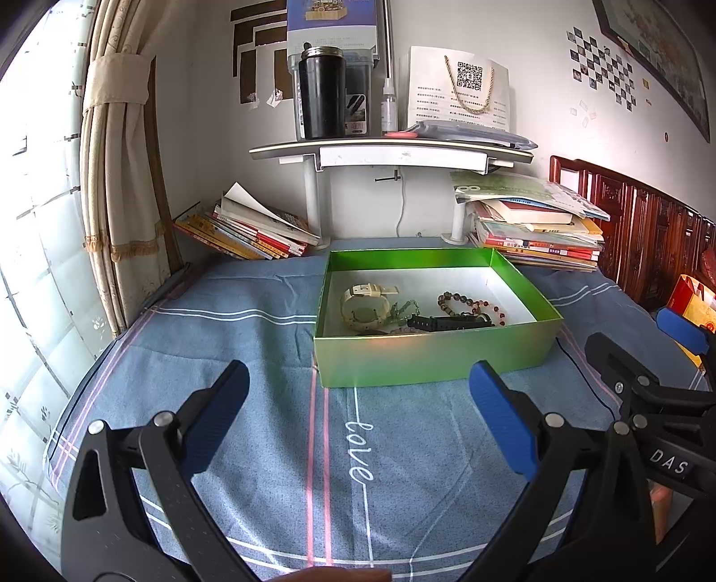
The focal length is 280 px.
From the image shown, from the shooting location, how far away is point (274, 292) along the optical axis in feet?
1.482

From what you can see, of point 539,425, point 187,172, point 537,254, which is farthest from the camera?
point 187,172

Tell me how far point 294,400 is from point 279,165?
0.541 m

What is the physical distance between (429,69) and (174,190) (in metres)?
0.588

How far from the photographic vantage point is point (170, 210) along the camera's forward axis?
0.470m

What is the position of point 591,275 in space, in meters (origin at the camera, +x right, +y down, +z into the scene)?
(0.522, -0.021, 0.451)

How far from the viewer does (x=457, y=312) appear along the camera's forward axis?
384 mm

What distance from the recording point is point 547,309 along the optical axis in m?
0.271

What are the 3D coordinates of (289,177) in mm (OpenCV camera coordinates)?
(-165, -257, 615)

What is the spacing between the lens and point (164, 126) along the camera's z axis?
1.317 ft

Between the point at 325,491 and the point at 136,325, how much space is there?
1.336 ft

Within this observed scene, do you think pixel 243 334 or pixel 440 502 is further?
pixel 243 334

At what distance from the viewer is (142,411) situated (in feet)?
0.735

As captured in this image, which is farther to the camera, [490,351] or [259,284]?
[259,284]

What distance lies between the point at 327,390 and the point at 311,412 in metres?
0.034

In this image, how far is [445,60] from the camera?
381 millimetres

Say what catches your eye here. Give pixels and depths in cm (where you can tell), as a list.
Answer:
- black band [448,323]
- black flask [322,94]: 33.3 cm
- green box [430,361]: 25.9 cm
- greenish chain [405,309]
- red bead bracelet [483,307]
- cream watch [363,307]: 36.2 cm

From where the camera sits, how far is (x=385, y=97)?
427mm
